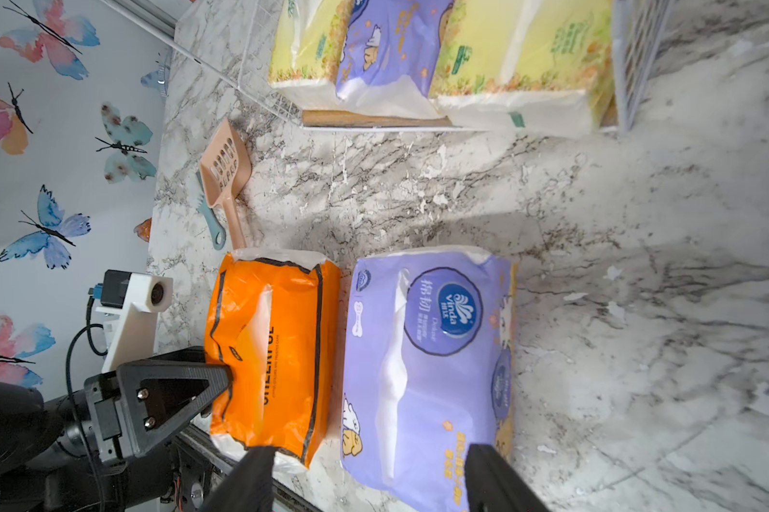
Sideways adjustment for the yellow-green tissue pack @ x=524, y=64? Roughly 8.3 cm right for the yellow-green tissue pack @ x=524, y=64.
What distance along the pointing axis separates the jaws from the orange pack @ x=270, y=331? About 14.0 cm, forward only.
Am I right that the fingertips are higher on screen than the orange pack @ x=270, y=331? No.
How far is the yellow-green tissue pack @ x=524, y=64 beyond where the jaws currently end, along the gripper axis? 13.5 cm forward.
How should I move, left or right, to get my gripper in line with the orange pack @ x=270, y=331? Pretty sure it's left.
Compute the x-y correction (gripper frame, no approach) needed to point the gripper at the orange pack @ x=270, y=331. In the end effector's frame, pointing the fingers straight at the orange pack @ x=270, y=331 calls for a shift of 7.0 cm left and 5.2 cm down.
